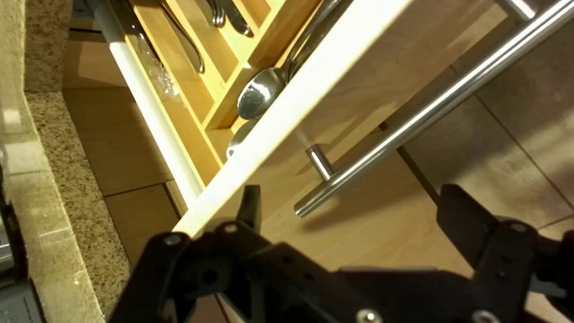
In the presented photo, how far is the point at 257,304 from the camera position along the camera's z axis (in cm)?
9.8

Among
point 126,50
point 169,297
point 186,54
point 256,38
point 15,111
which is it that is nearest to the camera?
point 169,297

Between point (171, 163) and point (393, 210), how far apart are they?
1.683ft

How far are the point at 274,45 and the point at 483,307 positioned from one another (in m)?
0.236

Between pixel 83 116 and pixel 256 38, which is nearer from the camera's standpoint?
pixel 256 38

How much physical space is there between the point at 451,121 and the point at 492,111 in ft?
0.316

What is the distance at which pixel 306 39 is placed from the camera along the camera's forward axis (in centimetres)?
25.4

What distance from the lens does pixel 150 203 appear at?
416 millimetres

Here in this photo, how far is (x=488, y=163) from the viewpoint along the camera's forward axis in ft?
2.698

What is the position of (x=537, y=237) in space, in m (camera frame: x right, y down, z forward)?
(0.085, 0.026, 0.113)

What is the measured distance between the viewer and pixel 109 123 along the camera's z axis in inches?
17.55

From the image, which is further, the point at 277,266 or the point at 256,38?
the point at 256,38

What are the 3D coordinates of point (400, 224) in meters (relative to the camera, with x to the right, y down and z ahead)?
(0.233, 0.129, 0.691)

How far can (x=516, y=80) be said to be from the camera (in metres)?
0.756

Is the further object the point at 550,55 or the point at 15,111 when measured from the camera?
the point at 550,55

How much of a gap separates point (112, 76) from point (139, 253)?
252 millimetres

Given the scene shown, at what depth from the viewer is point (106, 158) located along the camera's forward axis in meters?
0.415

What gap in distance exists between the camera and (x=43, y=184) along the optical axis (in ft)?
1.218

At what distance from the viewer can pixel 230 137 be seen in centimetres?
32.2

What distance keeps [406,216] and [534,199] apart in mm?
323

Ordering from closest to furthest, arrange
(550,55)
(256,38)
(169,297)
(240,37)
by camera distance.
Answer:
(169,297), (256,38), (240,37), (550,55)

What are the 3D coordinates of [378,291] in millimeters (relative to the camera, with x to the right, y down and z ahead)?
(24, 34, 88)
